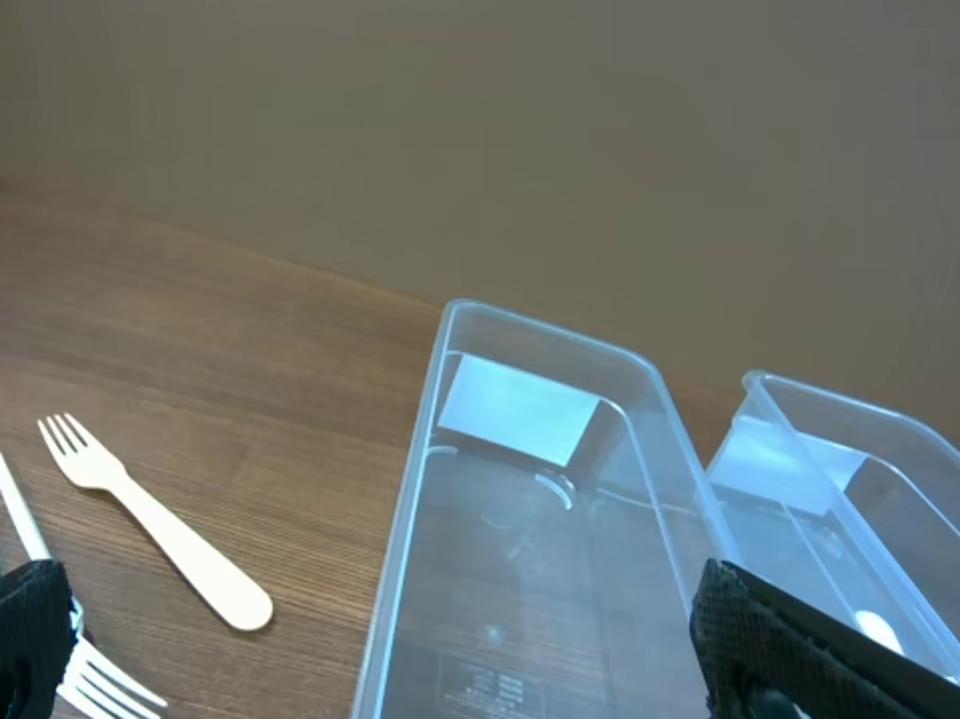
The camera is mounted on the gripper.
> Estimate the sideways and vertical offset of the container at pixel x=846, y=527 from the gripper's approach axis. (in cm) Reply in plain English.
Go 23.4 centimetres right and 14.7 centimetres down.
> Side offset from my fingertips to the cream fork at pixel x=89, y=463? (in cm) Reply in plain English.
Roughly 15.2 centimetres left.
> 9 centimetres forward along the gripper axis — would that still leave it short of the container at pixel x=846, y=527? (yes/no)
Yes
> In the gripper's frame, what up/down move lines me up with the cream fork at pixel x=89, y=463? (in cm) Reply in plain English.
Shift 12.0 centimetres down.
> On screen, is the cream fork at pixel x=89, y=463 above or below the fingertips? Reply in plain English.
In the image, the cream fork at pixel x=89, y=463 is above the fingertips.
